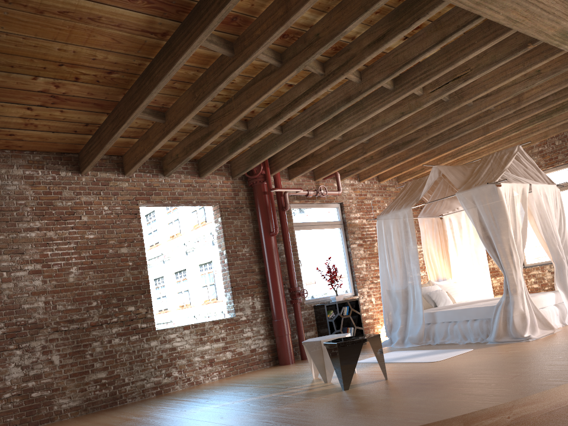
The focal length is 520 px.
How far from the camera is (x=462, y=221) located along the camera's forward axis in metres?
9.30

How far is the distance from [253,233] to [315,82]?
3.26 metres

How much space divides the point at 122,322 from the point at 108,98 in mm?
2941

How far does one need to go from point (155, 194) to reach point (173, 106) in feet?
6.11

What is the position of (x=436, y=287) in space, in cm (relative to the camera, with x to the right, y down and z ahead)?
(263, 128, 877)

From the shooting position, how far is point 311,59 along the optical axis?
527 cm

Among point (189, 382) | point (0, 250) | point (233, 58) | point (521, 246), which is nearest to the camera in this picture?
point (233, 58)

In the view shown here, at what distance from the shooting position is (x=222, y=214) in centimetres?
837

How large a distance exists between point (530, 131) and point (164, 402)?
7674 millimetres

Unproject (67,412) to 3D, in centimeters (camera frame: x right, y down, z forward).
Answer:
(-264, 245, 640)

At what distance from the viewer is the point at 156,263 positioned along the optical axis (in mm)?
35963

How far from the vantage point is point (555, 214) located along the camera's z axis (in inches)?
304

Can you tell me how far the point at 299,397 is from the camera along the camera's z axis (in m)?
5.20

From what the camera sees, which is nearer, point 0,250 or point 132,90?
point 132,90

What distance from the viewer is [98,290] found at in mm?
6974

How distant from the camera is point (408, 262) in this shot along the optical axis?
800 centimetres

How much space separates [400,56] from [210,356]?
4856 mm

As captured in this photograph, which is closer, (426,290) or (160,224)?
(426,290)

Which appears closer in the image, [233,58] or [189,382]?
[233,58]

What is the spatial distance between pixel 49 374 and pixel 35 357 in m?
0.26

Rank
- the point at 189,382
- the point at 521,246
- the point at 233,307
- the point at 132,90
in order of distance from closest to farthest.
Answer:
1. the point at 132,90
2. the point at 521,246
3. the point at 189,382
4. the point at 233,307

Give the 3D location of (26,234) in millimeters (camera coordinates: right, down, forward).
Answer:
(-3152, 281, 6640)

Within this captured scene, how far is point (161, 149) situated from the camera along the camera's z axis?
762 cm
